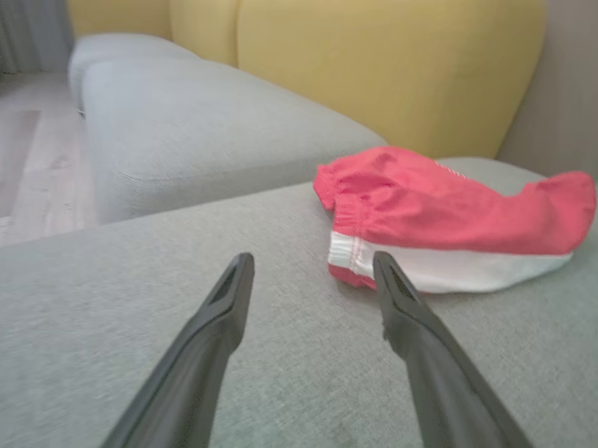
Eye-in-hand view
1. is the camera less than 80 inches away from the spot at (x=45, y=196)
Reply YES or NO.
YES
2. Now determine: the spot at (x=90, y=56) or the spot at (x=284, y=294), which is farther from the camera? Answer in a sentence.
From the camera's viewpoint, the farther of the spot at (x=90, y=56) and the spot at (x=284, y=294) is the spot at (x=90, y=56).
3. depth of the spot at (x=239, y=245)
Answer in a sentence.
The distance from the camera to the spot at (x=239, y=245) is 9.5 inches.
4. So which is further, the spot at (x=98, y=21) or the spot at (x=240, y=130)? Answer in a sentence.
Of the spot at (x=98, y=21) and the spot at (x=240, y=130), the more remote from the camera is the spot at (x=98, y=21).
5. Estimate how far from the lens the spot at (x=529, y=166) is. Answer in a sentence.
From the lens, the spot at (x=529, y=166) is about 29.4 inches away.
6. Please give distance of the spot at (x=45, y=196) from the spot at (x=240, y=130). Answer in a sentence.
The 3D distance between the spot at (x=45, y=196) and the spot at (x=240, y=130) comes to 32.0 inches.
